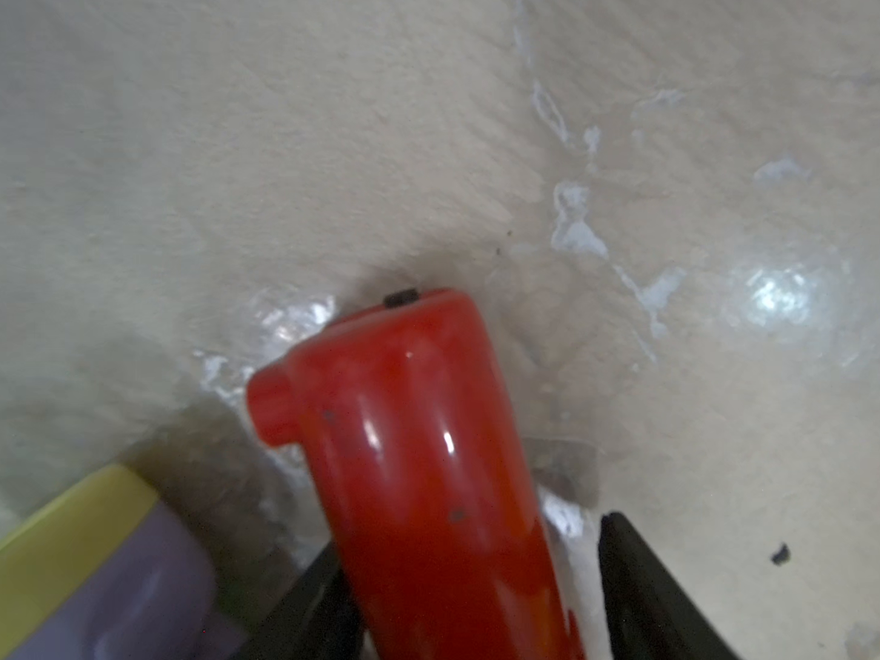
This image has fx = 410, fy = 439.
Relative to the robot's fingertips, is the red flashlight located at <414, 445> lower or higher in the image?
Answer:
higher
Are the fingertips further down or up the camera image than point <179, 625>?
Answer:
up
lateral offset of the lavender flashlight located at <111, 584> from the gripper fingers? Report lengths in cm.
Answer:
6 cm to the left
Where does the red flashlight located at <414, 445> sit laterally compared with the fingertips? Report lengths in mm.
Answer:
12 mm to the left
